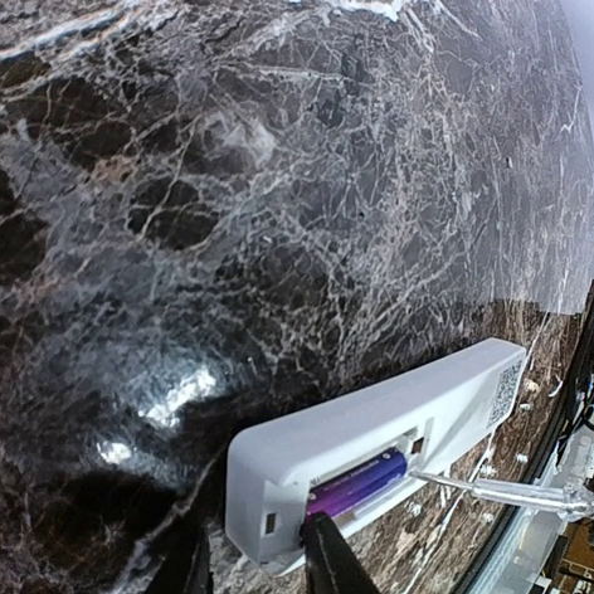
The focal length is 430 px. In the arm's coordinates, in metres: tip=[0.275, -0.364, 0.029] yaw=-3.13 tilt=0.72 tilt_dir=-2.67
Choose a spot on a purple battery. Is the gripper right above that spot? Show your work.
Purple battery: at (331, 497)
Going straight down, the gripper lands at: (260, 532)
Gap right in the picture ~ 0.018 m
Gap up in the picture ~ 0.005 m
Picture right, in the arm's axes = (cos(yaw), sin(yaw)) = (cos(-3.13), sin(-3.13)) = (-1.000, -0.012)
Picture up, in the arm's axes = (-sin(yaw), cos(yaw)) = (0.012, -1.000)
Move = gap right * picture right + gap up * picture up = 0.018 * (-1.000, -0.012) + 0.005 * (0.012, -1.000) = (-0.018, -0.005) m
New position = tip + move = (0.275, -0.364) + (-0.018, -0.005) = (0.257, -0.369) m
Distance to move = sqrt((-0.018)**2 + (-0.005)**2) = 0.019 m
Lined up (within 0.02 m)? 0.019 < 0.02, so yes
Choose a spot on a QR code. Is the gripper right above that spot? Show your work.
QR code: at (507, 380)
Going straight down, the gripper lands at: (260, 532)
Gap right in the picture ~ 0.121 m
Gap up in the picture ~ 0.013 m
Picture right, in the arm's axes = (cos(yaw), sin(yaw)) = (cos(-3.13), sin(-3.13)) = (-1.000, -0.012)
Picture up, in the arm's axes = (-sin(yaw), cos(yaw)) = (0.012, -1.000)
Move = gap right * picture right + gap up * picture up = 0.121 * (-1.000, -0.012) + 0.013 * (0.012, -1.000) = (-0.121, -0.014) m
New position = tip + move = (0.275, -0.364) + (-0.121, -0.014) = (0.154, -0.378) m
Distance to move = sqrt((-0.121)**2 + (-0.014)**2) = 0.122 m
Lined up (within 0.02 m)? 0.122 >= 0.02, so no
